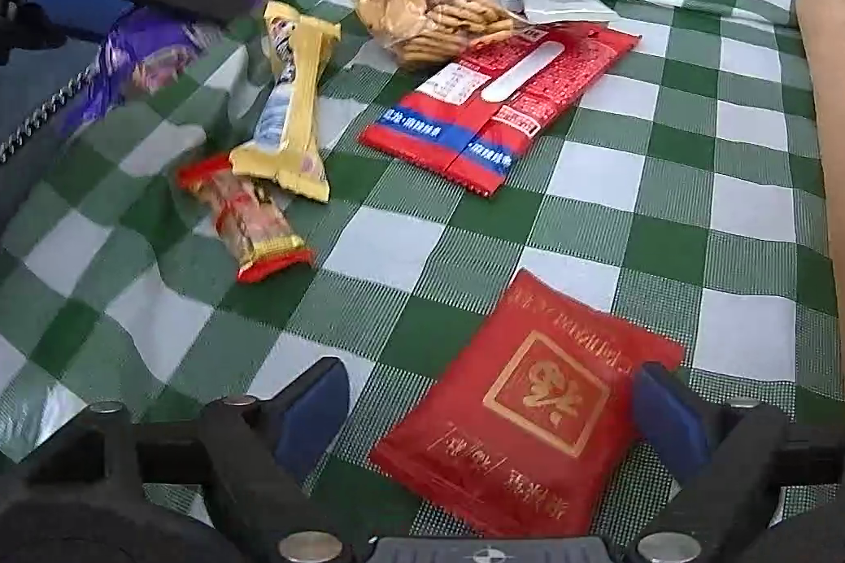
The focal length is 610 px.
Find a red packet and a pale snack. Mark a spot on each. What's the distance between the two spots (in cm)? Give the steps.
Red packet: pixel (521, 434), depth ≈ 13.2 cm
Pale snack: pixel (426, 0), depth ≈ 26.1 cm
Difference across the image ≈ 15.4 cm
Depth difference = 26.1 - 13.2 = 12.9 cm
Straight-line distance = sqrt(difference across the image^2 + depth difference^2) = sqrt(15.4^2 + 12.9^2) = 20.1 cm
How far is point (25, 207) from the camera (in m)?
0.196
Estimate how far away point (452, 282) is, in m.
0.198
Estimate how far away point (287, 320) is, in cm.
18.6
